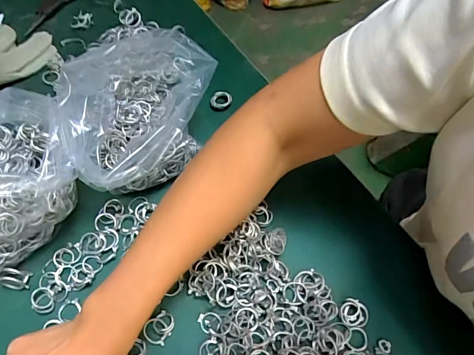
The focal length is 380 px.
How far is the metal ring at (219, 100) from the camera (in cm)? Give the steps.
Edges: (209, 101), (232, 101)
Physical size ≈ 2.7 cm
Size in pixels = 232 − 209 = 23 px
Distance from the camera = focal length × physical size / size in pixels = 380 × 2.7 / 23 = 44.6 cm
